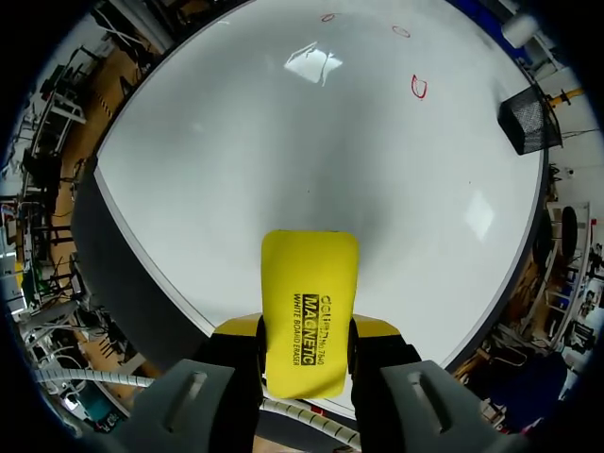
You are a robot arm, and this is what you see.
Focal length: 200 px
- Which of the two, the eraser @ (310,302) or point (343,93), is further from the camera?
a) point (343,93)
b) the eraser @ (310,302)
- a) point (343,93)
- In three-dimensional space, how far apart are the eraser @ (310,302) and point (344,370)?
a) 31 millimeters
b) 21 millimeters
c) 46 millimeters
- c) 46 millimeters
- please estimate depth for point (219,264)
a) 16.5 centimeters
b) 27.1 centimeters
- a) 16.5 centimeters
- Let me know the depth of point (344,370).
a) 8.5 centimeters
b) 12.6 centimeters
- a) 8.5 centimeters
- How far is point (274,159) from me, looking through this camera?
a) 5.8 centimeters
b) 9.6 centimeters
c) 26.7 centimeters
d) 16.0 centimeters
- d) 16.0 centimeters
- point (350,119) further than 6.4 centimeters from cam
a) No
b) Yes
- b) Yes
